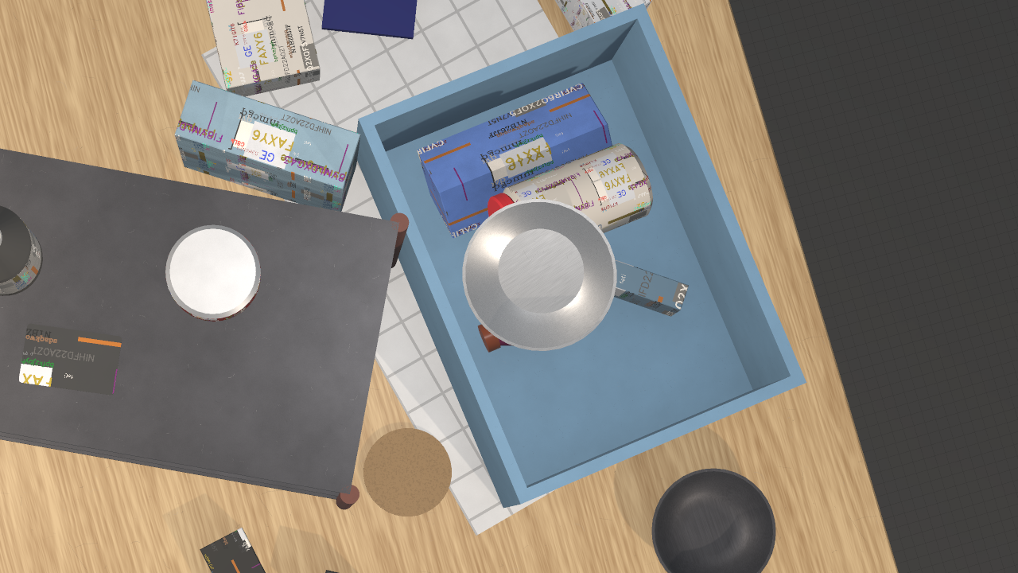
Please report the distance between the lens and the coaster @ (407,472). Round it.
9 feet
Checking: how far is the box @ (510,153) from the coaster @ (407,472)? Round it.
1 foot
Between the can @ (213,273) and the spot at pixel (672,289), how far is it? Round it.
2 feet
Where along the depth axis is the can @ (213,273), counting from the camera? Round it.
8 feet
Compute the depth of the spot at pixel (553,563) in camera coordinates. Round it.
9 feet
What's the range from the camera to the box @ (510,153)? Round it.
9 feet
Is the spot at pixel (672,289) less than 4 feet away from where the picture was taken?
no
What's the camera depth reading for the spot at pixel (375,150)? Round it.
8 feet
